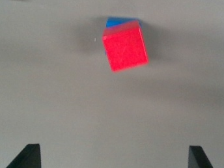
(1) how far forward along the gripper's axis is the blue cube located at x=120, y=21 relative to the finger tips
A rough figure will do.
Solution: 23 centimetres.
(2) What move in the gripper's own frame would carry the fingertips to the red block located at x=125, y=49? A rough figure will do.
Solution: Right by 0 centimetres / up by 6 centimetres / forward by 16 centimetres.
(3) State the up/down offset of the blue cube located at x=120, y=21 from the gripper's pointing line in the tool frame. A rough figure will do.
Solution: Up by 9 centimetres.
